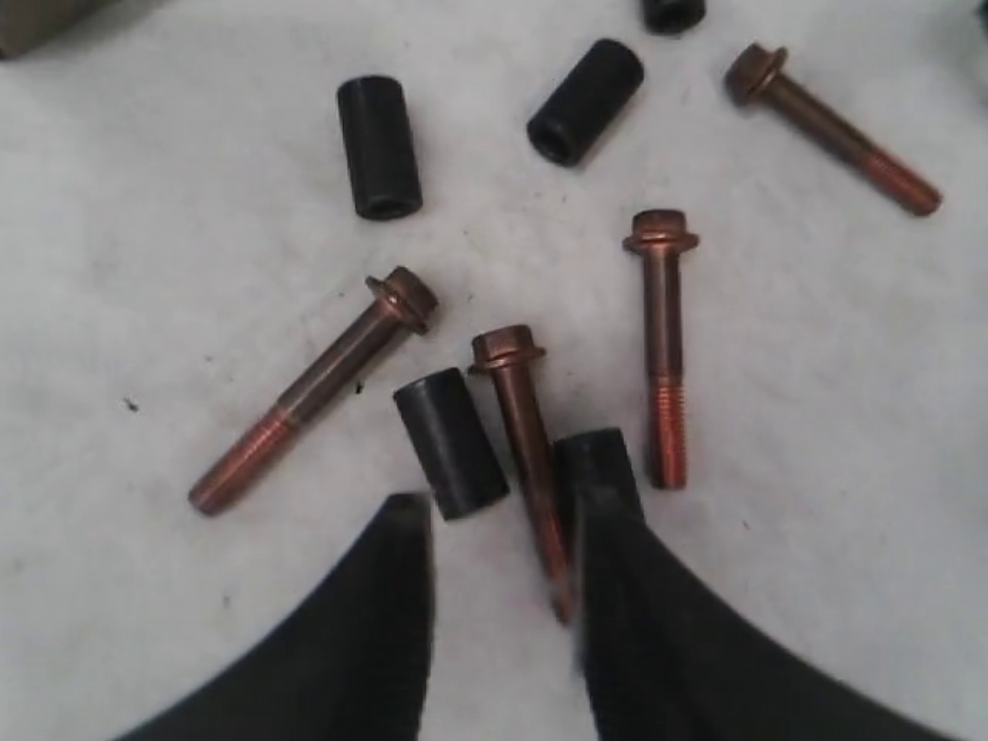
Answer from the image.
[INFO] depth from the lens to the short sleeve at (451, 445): 18.4 cm
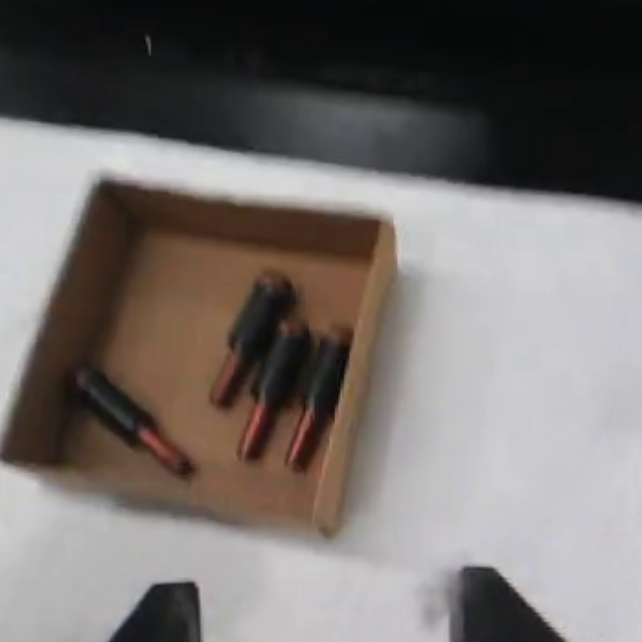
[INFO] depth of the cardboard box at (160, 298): 43.4 cm
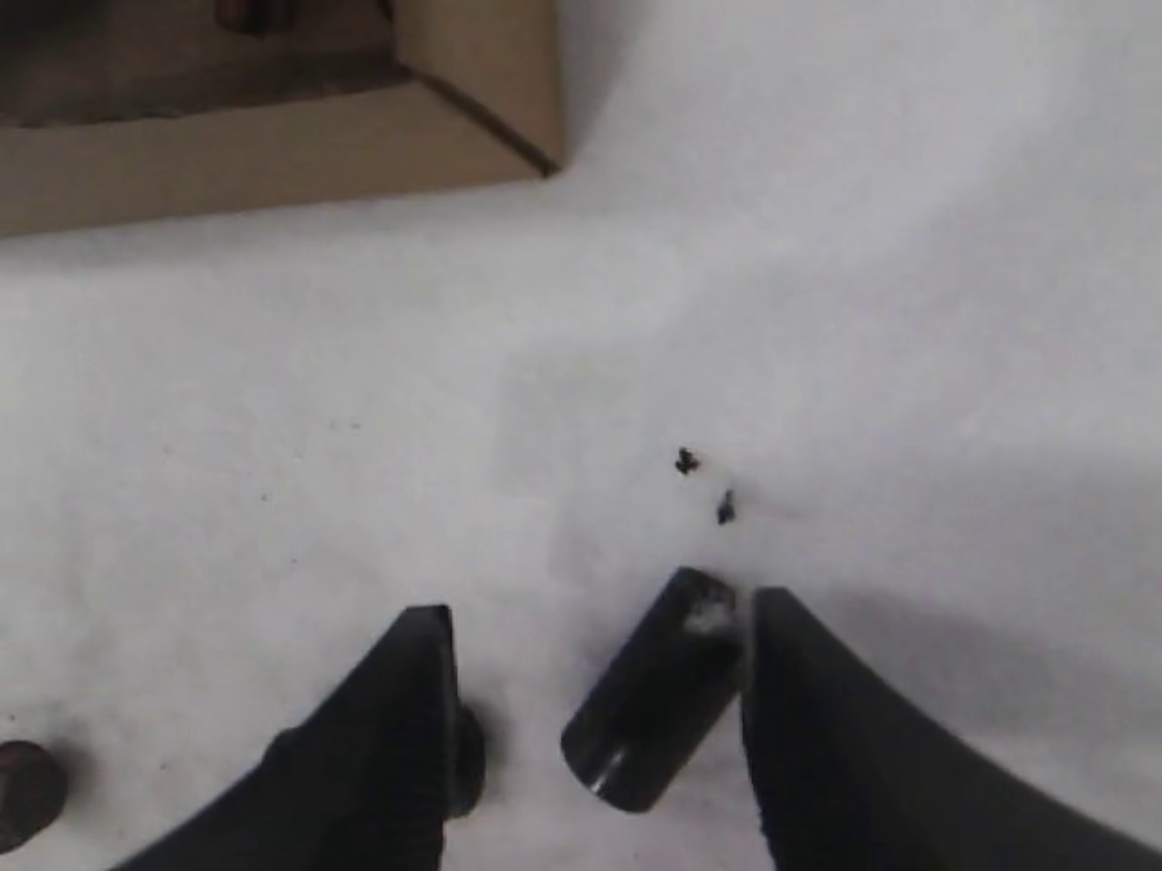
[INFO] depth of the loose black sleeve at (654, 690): 13.1 cm
